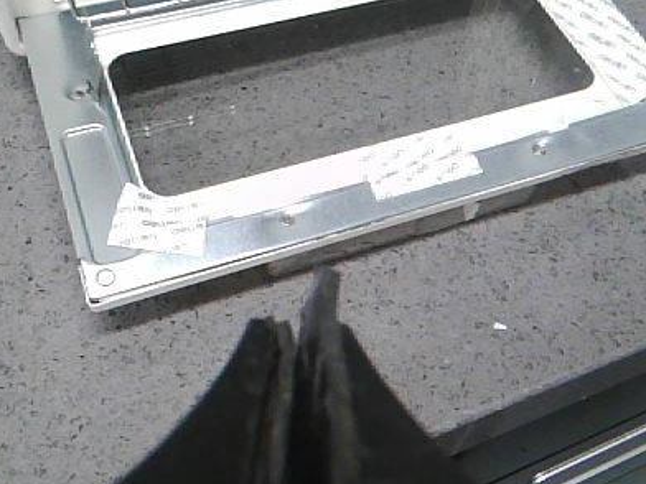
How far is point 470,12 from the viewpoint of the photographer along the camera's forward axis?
0.458 m

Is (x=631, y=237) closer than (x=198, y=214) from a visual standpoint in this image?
No

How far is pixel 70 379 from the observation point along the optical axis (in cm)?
32.3

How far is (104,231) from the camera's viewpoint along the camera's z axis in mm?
320

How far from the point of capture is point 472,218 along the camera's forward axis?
0.376 meters

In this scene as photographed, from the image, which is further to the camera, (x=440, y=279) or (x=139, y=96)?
(x=139, y=96)

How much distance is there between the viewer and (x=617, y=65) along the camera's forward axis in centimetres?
38.8

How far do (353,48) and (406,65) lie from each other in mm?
31

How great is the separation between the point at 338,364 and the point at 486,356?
24.4 centimetres

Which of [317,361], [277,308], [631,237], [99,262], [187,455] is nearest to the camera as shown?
[187,455]

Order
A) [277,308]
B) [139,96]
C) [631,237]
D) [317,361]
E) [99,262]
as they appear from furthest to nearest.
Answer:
[139,96]
[631,237]
[277,308]
[99,262]
[317,361]

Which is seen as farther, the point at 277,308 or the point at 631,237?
the point at 631,237

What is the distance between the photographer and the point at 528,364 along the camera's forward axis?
0.336 m

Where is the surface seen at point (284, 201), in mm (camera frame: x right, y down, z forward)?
(-16, -17, 334)

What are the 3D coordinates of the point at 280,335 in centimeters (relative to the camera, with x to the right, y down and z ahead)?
(-0.6, 1.4, 12.1)

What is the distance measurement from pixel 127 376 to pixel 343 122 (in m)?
0.167

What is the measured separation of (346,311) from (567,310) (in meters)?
0.095

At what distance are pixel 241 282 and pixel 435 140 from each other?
0.349ft

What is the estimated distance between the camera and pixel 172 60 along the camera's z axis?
428mm

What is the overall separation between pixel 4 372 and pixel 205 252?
0.306ft

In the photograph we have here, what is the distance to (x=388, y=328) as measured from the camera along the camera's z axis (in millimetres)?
343

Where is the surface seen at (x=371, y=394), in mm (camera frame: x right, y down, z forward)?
(6, 18, 98)

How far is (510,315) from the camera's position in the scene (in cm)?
34.9
